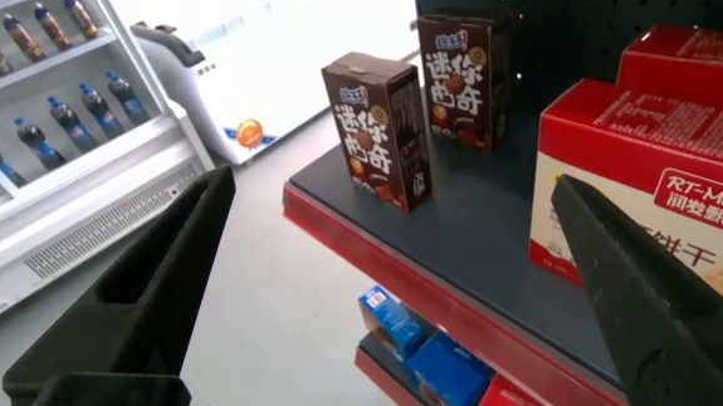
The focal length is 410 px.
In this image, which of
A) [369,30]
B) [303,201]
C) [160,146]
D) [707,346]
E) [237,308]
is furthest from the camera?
[369,30]

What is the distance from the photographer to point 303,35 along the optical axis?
2258mm

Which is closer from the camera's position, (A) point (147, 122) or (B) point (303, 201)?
(B) point (303, 201)

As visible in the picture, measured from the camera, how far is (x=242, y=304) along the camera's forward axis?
160.9 cm

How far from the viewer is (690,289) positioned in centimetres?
8.2

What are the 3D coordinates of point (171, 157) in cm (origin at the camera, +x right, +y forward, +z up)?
(-90.2, 196.7, 21.6)

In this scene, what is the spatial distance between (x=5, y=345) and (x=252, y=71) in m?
1.596

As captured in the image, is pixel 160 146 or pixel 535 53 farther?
pixel 160 146

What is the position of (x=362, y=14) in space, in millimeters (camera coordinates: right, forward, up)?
(14, 2487, 1137)

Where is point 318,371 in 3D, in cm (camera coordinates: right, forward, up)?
(-13.6, 134.2, -55.2)

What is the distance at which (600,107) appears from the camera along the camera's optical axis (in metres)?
0.263

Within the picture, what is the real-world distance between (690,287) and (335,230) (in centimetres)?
39.8

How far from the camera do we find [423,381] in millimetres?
662

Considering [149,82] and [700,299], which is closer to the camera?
[700,299]

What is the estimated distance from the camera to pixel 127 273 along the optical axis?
89mm

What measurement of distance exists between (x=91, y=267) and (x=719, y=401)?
7.305ft

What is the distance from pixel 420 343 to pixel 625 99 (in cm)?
54.0

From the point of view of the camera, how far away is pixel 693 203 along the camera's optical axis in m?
0.225

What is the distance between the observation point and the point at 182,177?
202.8 cm

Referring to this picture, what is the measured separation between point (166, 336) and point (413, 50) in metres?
2.930

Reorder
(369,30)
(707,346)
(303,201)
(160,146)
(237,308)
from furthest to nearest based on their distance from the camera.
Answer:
(369,30)
(160,146)
(237,308)
(303,201)
(707,346)

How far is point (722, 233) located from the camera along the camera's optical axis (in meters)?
0.222

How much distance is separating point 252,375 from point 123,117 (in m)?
1.331
